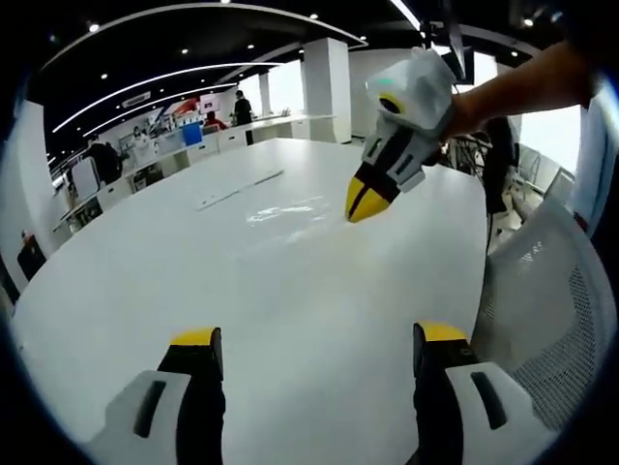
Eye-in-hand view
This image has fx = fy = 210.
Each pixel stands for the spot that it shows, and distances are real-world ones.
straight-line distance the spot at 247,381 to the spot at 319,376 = 7.1 centimeters
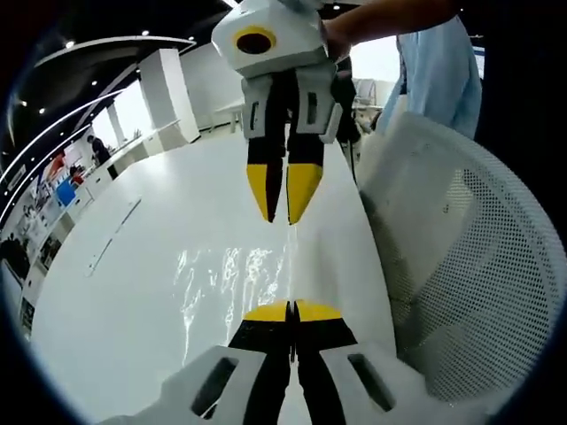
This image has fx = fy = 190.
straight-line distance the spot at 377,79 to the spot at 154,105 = 496.8 centimeters
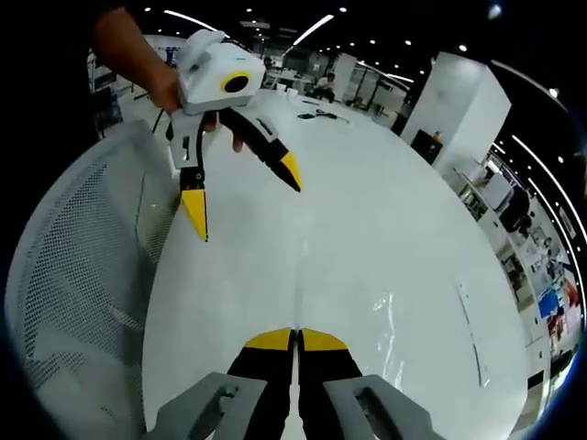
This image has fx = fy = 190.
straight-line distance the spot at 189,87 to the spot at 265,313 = 24.9 centimeters
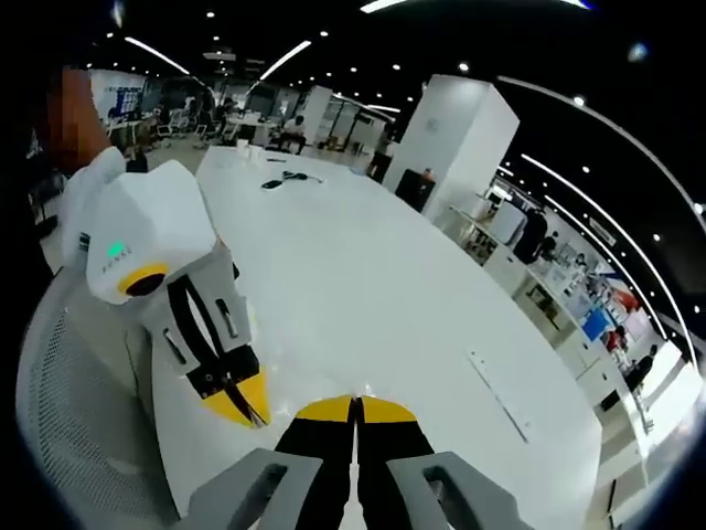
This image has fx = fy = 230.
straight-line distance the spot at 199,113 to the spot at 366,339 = 525.5 centimeters
